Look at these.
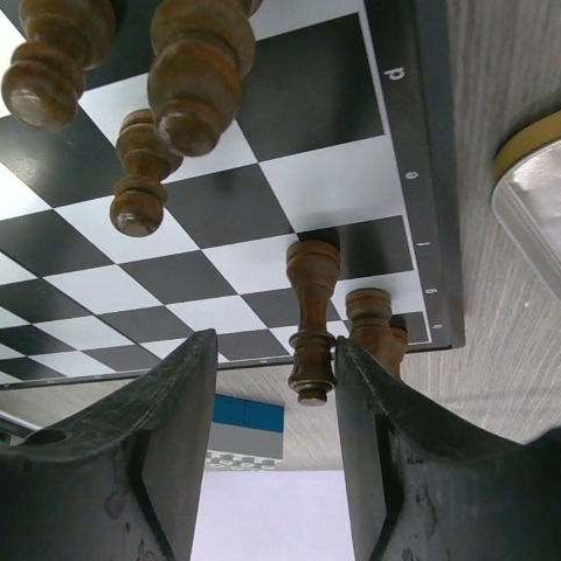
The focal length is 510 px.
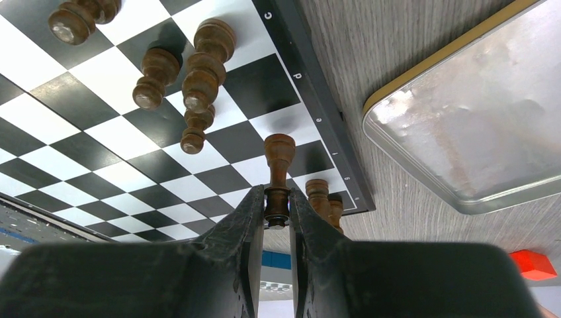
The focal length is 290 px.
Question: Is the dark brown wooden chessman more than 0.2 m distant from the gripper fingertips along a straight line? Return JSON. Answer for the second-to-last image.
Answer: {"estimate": false}

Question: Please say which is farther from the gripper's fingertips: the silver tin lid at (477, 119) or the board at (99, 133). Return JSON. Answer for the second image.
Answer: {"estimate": "silver tin lid"}

